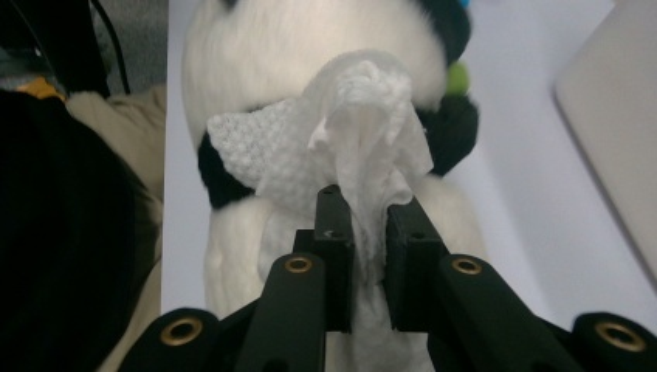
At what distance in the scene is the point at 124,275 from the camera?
0.29 metres

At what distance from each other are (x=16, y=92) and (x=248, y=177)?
1.224ft

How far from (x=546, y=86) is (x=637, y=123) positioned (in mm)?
101

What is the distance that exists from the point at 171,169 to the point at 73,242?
10.4cm

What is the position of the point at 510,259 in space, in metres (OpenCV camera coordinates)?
(0.126, 0.051, 0.232)

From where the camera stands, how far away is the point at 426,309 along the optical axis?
0.07m

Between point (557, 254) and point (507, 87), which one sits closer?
point (557, 254)

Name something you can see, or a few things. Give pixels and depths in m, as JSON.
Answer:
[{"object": "panda", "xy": [295, 47], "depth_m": 0.124}, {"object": "crumpled white wet wipe", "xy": [364, 132], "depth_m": 0.084}]

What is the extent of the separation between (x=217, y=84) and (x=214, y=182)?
4.1cm

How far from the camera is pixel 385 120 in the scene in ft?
0.27

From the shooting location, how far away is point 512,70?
32.4cm

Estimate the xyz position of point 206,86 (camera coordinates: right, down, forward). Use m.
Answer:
(-0.048, -0.039, 0.132)

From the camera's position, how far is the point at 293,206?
0.10m

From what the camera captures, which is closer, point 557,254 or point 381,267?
point 381,267

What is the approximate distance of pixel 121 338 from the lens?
28.6 centimetres

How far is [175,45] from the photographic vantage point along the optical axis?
0.977ft

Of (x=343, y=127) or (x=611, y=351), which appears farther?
(x=343, y=127)

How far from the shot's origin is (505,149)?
278 millimetres
